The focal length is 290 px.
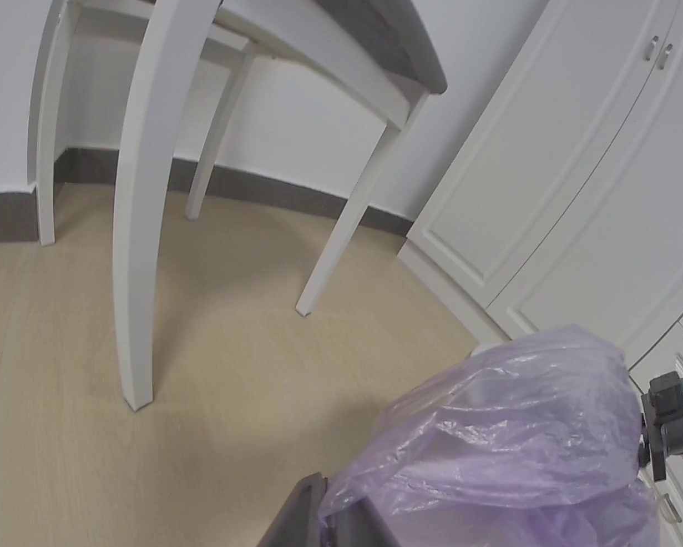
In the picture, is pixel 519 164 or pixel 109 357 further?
pixel 519 164

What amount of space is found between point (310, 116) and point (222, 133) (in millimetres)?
341

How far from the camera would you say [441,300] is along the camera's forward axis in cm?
96.3

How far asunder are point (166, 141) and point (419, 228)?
973mm

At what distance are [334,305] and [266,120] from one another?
55.4 cm

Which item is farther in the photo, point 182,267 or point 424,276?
point 424,276

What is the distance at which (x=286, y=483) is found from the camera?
259 millimetres

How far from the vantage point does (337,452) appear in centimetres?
32.3

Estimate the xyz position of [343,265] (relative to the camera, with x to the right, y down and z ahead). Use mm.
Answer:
(6, -22, 807)

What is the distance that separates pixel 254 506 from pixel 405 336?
50.5 cm

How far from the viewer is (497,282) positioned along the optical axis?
0.810 meters

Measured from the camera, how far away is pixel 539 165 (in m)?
0.735

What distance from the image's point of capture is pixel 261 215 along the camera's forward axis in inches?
32.86

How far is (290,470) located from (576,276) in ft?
2.656

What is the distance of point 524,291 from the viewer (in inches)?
29.53

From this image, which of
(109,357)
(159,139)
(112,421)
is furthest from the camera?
(109,357)

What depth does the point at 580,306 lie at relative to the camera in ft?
2.071

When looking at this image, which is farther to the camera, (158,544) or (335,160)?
(335,160)

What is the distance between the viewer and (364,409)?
408 millimetres

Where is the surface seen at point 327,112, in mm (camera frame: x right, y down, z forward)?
(-38, -492, 838)

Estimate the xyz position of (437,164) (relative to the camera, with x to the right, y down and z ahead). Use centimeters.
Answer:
(41.7, -48.2, 122.3)

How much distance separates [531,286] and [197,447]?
0.862m

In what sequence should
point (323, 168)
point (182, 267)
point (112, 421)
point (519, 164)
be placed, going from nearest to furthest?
point (112, 421) → point (182, 267) → point (519, 164) → point (323, 168)
